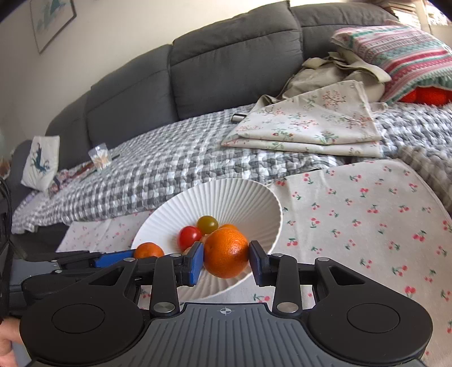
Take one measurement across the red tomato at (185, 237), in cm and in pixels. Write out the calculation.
True span ≈ 3.6 cm
Endpoints: (177, 244), (198, 228)
Span in pixels = √((198 − 177)² + (244 − 228)²) = 26 px
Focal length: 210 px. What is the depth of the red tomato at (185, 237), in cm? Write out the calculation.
Distance from the camera = focal length × true span / span in pixels = 210 × 3.6 / 26 = 29.1 cm
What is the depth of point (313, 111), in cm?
42.8
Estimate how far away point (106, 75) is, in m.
0.958
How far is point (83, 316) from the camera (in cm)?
4.4
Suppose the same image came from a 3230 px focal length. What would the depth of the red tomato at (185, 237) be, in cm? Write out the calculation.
Distance from the camera = focal length × true span / span in pixels = 3230 × 3.6 / 26 = 447.2 cm
